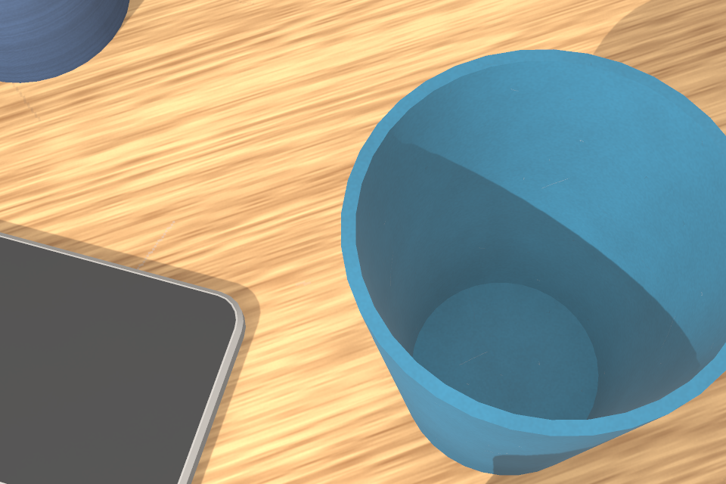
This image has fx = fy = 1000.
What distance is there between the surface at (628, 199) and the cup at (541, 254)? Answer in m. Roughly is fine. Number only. 0.04
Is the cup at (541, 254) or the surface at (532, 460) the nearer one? surface at (532, 460)
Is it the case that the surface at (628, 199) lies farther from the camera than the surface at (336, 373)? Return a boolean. false
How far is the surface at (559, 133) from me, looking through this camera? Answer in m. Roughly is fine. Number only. 0.24
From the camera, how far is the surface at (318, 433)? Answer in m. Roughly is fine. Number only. 0.29
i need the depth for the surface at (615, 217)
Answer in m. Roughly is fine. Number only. 0.25
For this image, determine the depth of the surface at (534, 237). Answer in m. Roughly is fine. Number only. 0.28
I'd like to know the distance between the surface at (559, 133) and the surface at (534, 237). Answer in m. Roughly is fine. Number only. 0.05
